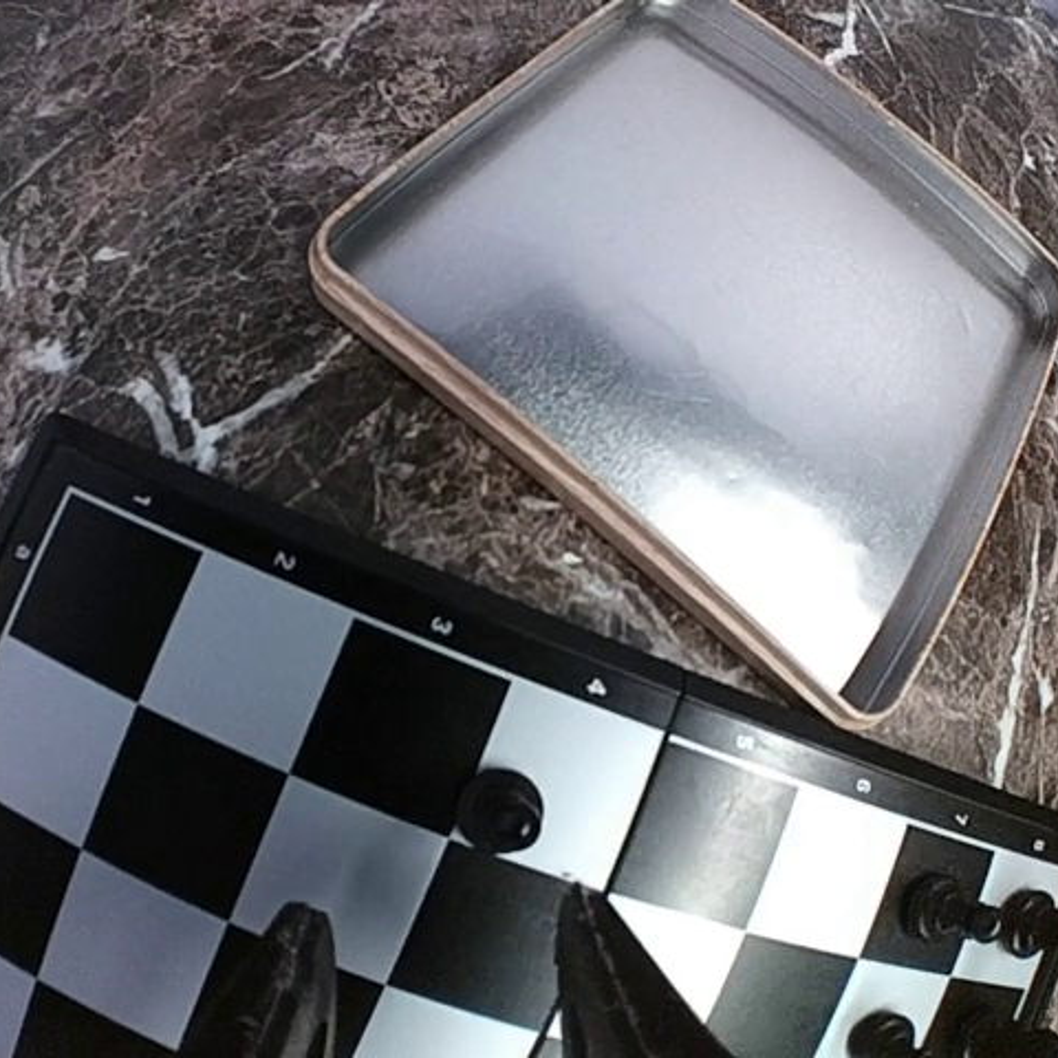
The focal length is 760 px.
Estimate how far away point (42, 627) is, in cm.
13.5
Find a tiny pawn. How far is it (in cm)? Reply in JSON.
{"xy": [884, 1030], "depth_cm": 11.9}
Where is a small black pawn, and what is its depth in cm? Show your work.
Position in the image: (499, 810)
Opposite edges: (459, 812), (543, 812)
Apparent size = 543 − 459 = 84 px
Real size ≈ 1.5 cm
Distance from the camera = focal length × real size / apparent size = 760 × 1.5 / 84 = 13.6 cm
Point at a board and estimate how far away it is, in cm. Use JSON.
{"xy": [210, 710], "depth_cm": 13.4}
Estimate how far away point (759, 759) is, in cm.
13.7
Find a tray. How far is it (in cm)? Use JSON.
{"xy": [679, 270], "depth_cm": 17.7}
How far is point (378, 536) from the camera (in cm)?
16.0
